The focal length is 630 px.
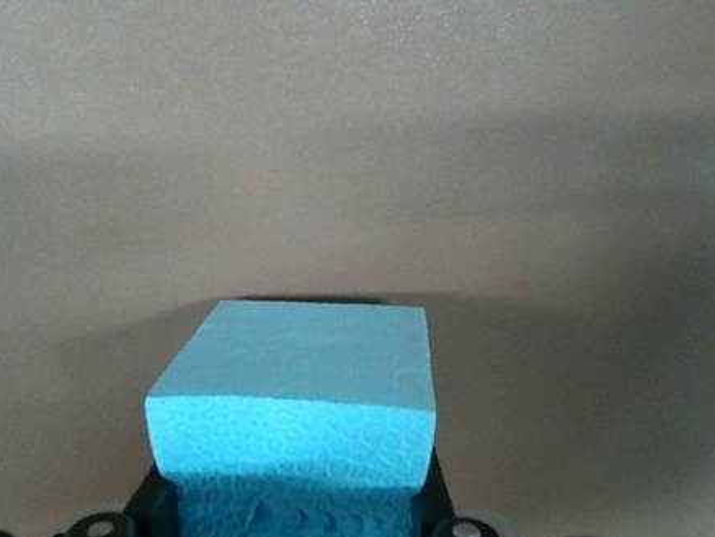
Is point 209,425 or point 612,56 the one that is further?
point 612,56

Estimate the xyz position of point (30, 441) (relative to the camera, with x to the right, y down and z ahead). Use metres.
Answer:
(-0.102, 0.054, 0.193)

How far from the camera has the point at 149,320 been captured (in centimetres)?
19.0

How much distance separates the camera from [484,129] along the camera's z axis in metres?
0.193

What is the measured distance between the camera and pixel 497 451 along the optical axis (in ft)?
0.738

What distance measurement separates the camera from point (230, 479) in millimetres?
134

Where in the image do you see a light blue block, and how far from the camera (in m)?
[296, 462], 0.132 m

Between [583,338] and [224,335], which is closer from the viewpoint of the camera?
[224,335]

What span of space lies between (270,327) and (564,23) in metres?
0.124

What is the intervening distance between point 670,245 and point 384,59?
0.380 feet

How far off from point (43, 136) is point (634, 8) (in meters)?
0.177

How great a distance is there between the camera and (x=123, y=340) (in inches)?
7.49

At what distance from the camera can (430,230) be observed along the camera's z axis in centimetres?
19.8

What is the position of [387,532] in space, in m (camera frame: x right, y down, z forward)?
(0.006, 0.056, 0.135)

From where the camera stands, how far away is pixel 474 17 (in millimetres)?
183

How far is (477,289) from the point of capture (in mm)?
207

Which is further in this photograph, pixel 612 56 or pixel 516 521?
pixel 516 521

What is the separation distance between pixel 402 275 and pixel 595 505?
0.395 feet
